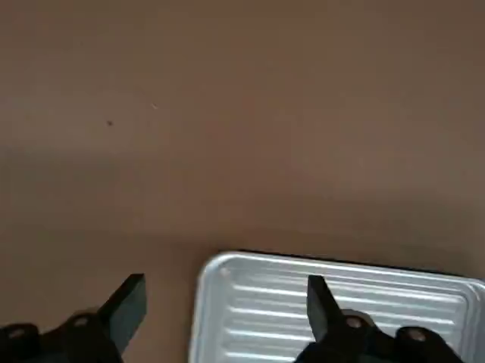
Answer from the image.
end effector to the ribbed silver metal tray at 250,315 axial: 3.4 in
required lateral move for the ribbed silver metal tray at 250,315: right
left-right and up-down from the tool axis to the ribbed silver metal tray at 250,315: right by 0.5 in; down by 2.9 in
